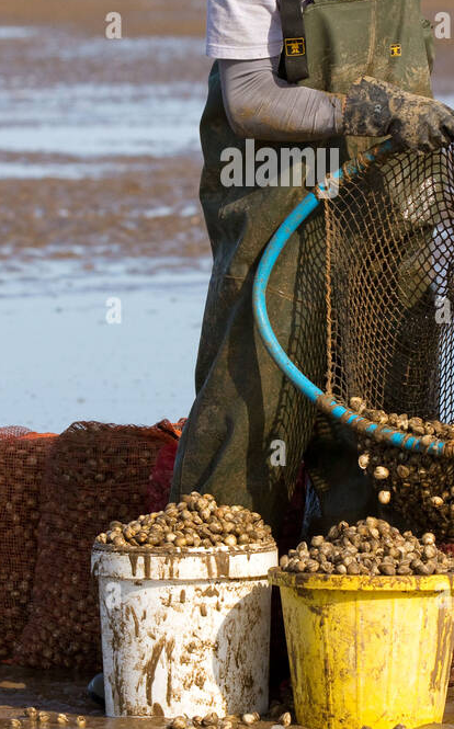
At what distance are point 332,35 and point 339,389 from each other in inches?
38.2

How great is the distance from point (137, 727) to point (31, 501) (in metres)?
1.69

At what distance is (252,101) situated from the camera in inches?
416

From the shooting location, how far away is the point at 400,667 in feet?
34.7

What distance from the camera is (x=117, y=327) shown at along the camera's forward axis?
22498 mm

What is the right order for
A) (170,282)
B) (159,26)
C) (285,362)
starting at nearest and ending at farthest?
(285,362) < (170,282) < (159,26)

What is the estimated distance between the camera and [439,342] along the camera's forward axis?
11295 mm

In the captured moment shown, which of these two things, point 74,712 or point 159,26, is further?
point 159,26

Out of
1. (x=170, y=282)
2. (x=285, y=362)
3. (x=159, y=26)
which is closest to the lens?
(x=285, y=362)

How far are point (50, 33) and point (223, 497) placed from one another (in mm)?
59388

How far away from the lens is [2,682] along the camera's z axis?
39.5ft

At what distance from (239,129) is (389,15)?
0.50 meters

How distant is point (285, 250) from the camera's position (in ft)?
36.4

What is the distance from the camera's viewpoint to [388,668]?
10.6m

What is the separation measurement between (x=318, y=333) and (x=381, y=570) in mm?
915

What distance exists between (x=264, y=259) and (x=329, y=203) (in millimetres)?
211

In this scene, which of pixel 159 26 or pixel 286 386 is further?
pixel 159 26

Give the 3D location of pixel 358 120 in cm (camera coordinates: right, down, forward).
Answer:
(31, -57, 1034)

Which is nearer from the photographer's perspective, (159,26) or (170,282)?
(170,282)

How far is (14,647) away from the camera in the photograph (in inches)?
492

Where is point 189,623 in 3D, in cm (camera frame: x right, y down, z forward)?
(-9, 63, 1082)

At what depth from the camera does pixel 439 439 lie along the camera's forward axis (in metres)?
10.7

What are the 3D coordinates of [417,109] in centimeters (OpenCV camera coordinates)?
(44, -59, 1021)
